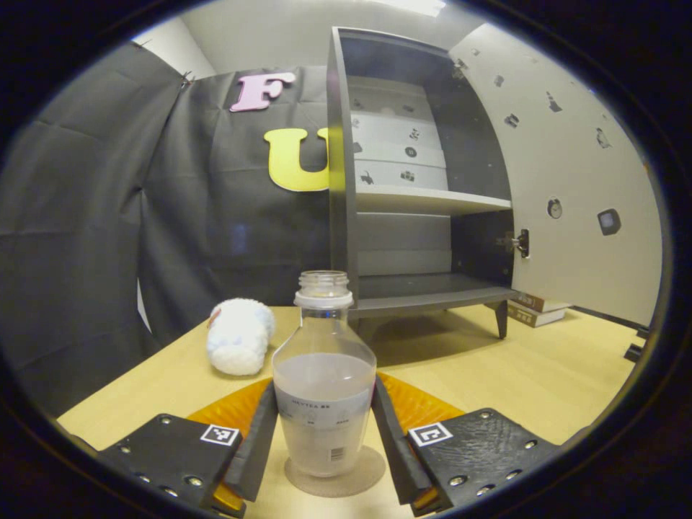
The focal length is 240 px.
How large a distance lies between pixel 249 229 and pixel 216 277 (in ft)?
0.746

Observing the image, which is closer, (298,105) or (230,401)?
(230,401)

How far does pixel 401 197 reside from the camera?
1.232ft

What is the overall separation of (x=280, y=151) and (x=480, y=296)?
807 mm

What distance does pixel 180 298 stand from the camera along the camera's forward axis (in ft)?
2.187

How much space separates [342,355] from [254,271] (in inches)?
28.04

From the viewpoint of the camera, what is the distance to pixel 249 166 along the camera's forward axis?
0.722 meters

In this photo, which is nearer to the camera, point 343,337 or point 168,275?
point 343,337

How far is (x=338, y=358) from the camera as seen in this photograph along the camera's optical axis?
103 mm

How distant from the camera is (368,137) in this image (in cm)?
61.1

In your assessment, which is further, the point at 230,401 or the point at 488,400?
the point at 488,400

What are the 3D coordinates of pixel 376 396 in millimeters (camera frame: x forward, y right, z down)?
(108, 19, 87)

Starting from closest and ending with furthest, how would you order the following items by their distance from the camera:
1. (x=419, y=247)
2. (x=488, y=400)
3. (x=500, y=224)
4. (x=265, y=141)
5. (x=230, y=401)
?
(x=230, y=401)
(x=488, y=400)
(x=500, y=224)
(x=419, y=247)
(x=265, y=141)

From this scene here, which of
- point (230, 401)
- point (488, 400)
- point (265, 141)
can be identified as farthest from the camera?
point (265, 141)

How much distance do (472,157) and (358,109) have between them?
0.397 meters

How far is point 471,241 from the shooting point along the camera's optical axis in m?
0.554

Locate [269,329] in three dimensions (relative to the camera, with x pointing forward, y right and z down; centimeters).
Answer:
(40.7, -14.6, 15.5)

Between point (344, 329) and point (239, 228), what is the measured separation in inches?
28.68

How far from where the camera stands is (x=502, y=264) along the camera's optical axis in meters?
0.437

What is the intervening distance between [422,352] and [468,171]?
540 mm

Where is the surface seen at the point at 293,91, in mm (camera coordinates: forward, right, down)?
(755, -212, -865)

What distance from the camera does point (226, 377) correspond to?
1.024 ft

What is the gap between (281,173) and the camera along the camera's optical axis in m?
0.737
